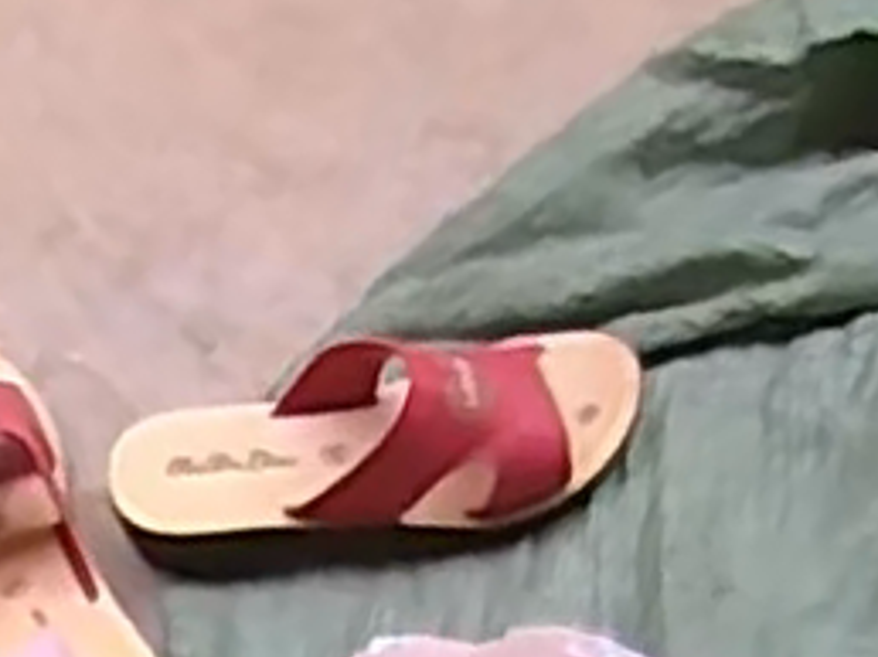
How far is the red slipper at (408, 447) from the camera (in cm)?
93.2
